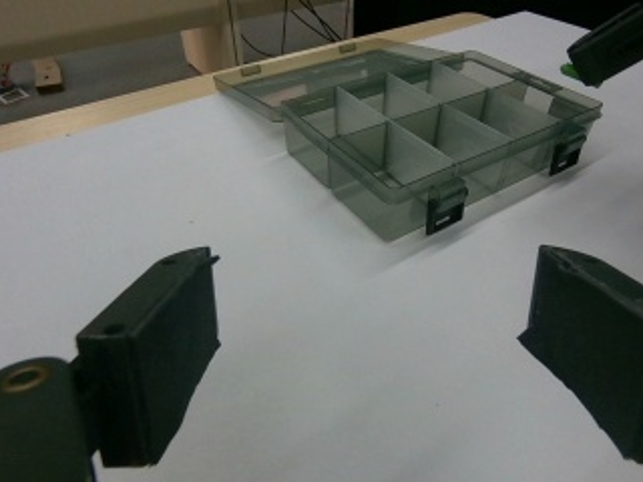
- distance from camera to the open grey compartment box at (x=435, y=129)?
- About 313 mm
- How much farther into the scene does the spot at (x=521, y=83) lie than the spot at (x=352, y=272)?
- About 95 mm
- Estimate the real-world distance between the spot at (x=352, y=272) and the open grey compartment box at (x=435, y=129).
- About 136 mm
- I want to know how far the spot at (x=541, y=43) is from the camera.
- About 510 mm
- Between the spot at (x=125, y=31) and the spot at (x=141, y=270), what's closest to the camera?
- The spot at (x=141, y=270)
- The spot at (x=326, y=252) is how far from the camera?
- About 258 mm
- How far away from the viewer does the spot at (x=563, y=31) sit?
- About 540 mm
